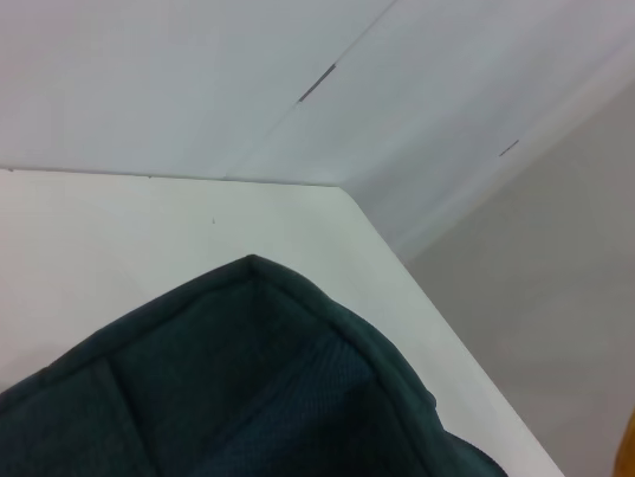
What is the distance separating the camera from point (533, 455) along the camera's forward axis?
79.0cm

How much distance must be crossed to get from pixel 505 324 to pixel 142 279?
1354mm

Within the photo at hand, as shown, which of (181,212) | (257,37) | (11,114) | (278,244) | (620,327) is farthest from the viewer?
(620,327)

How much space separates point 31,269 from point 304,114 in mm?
306

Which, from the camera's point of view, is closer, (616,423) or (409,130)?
(409,130)

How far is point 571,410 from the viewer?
1674mm

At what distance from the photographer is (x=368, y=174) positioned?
91.8cm

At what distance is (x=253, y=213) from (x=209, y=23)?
0.809ft

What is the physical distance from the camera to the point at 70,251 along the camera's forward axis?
44.4cm

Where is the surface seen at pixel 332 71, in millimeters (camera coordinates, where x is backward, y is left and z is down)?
(-604, -13, -139)

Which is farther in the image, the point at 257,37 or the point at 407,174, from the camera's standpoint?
the point at 407,174

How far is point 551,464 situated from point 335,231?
35.4cm

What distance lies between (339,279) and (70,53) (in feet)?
1.269

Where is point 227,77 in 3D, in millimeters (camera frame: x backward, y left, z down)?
(-511, 64, -114)

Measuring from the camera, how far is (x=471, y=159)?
1.205 m

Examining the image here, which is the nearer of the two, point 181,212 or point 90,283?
point 90,283

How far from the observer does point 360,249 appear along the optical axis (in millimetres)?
806

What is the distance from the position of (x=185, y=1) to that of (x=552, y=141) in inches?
50.58

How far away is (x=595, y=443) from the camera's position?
5.465ft

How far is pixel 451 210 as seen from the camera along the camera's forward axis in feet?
4.930

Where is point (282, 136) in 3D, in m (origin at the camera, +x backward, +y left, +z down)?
(-0.655, 0.032, -0.093)

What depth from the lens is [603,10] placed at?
3.064 ft

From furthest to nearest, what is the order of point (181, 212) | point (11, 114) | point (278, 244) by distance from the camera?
point (278, 244), point (181, 212), point (11, 114)
